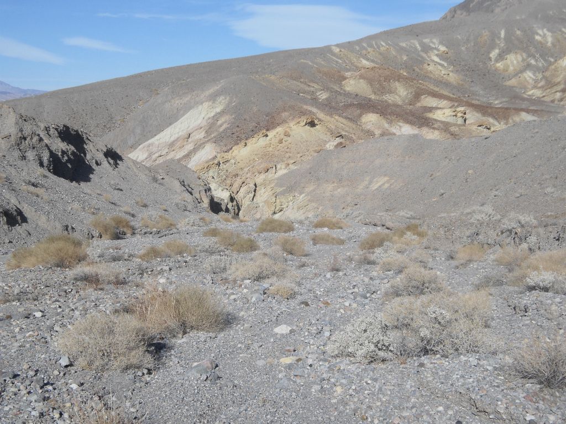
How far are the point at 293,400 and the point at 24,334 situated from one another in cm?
381

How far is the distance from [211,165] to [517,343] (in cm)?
3034

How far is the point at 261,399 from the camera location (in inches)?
199

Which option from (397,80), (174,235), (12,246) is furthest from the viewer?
(397,80)

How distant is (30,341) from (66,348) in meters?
0.71

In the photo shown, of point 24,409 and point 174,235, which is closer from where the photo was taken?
point 24,409

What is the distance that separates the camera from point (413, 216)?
19.1 metres

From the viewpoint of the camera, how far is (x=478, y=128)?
42.4 metres

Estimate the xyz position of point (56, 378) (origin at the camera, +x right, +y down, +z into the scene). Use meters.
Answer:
(-2.59, 1.90, 5.13)

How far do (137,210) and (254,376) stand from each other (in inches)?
652

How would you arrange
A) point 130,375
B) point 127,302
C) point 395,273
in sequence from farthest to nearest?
point 395,273
point 127,302
point 130,375

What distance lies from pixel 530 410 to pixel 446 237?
9609 mm

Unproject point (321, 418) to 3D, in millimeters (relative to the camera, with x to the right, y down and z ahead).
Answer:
(398, 2139, 4668)

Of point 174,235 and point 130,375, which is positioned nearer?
point 130,375

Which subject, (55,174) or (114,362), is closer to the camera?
(114,362)

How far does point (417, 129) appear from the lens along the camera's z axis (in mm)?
41375

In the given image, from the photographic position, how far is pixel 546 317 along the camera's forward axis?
646 centimetres

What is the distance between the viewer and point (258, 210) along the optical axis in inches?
1160

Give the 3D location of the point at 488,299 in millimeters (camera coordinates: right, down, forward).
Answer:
(3304, 1410, 7250)

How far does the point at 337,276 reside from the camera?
1021cm

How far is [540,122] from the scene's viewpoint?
22234mm

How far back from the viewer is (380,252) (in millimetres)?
12367

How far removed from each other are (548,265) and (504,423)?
563 centimetres
